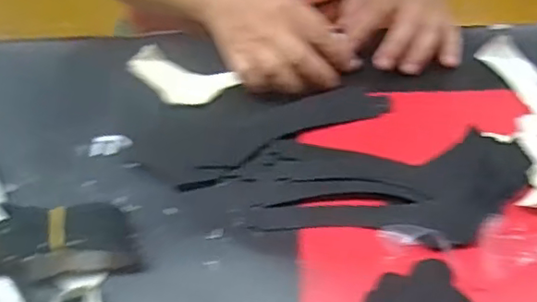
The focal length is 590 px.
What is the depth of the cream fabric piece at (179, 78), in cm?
48.9
